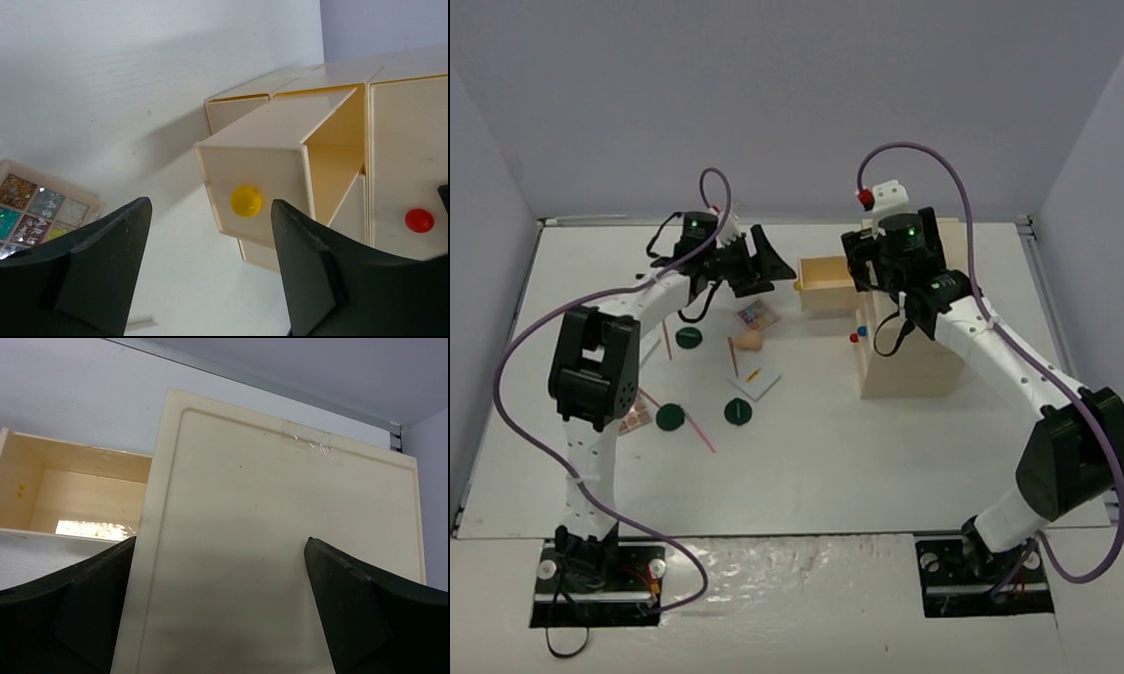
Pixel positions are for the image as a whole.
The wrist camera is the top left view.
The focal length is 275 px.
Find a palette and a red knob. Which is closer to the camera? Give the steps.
Palette: pixel (39, 209), depth ≈ 17.4 cm
Red knob: pixel (419, 220), depth ≈ 21.6 cm
Comparison: 17.4 < 21.6
Closer: palette
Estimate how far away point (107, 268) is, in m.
0.096
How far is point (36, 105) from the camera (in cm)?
17.2
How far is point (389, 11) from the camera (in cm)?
53.4
